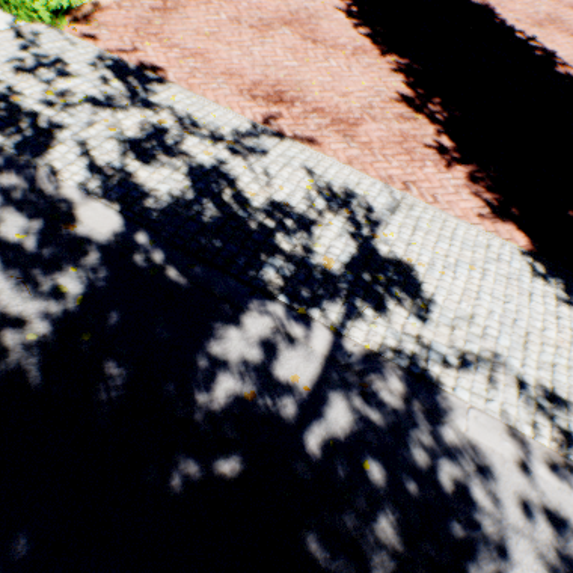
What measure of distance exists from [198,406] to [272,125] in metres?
5.31

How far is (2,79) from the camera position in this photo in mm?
6930

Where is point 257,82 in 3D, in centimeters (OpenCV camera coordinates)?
(-54, -370, 873)

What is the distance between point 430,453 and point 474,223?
416 cm

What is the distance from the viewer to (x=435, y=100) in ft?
31.3

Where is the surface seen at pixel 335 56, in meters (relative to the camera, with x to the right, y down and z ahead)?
(0.99, -4.67, 9.84)

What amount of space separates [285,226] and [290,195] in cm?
73

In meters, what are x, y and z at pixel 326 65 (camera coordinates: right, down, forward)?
(0.78, -4.36, 9.55)

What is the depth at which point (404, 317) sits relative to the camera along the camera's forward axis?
5692mm

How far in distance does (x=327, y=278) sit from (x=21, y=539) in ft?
12.8

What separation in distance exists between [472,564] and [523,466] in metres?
1.20

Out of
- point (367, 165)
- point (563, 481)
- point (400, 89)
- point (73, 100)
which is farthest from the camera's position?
point (400, 89)

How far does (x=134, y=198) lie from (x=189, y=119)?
7.17 ft

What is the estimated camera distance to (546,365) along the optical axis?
5.72 metres

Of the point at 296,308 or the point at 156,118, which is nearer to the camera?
the point at 296,308

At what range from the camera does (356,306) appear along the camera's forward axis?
18.4ft

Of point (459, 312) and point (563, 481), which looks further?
point (459, 312)

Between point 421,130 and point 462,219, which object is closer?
point 462,219

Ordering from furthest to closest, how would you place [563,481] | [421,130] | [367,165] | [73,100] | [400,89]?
[400,89] > [421,130] > [367,165] > [73,100] > [563,481]

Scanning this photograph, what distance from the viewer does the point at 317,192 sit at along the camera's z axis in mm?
6975

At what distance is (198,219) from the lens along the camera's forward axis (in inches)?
233

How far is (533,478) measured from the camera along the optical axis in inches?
184

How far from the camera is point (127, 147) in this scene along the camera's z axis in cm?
654
